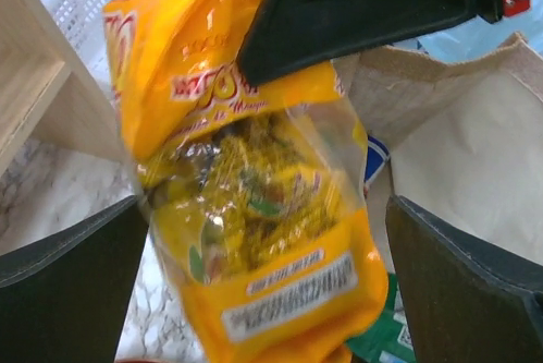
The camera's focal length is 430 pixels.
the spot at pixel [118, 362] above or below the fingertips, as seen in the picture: Below.
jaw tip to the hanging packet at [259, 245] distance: 1.8 cm.
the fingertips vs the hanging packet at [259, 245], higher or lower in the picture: Higher.
